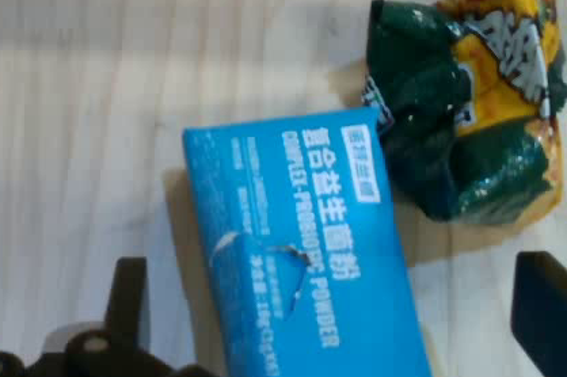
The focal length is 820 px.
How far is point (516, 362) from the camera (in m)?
0.232
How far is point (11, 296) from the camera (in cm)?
24.7
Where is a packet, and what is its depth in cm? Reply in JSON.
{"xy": [475, 111], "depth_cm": 22.3}
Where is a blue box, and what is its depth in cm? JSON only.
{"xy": [312, 246], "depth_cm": 20.9}
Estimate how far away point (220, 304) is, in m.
0.215
